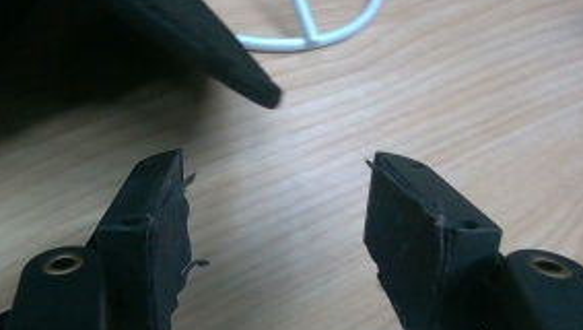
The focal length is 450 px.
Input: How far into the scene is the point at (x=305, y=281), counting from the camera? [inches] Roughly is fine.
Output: 6 in
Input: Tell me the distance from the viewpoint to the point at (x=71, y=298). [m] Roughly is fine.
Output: 0.06 m
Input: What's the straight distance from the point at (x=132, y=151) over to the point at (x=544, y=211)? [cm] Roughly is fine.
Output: 16 cm
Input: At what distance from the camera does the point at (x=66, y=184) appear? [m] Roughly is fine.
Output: 0.14 m
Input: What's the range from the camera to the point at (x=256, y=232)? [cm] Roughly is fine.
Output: 15 cm
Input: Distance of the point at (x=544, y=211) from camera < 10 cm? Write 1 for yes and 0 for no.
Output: 0
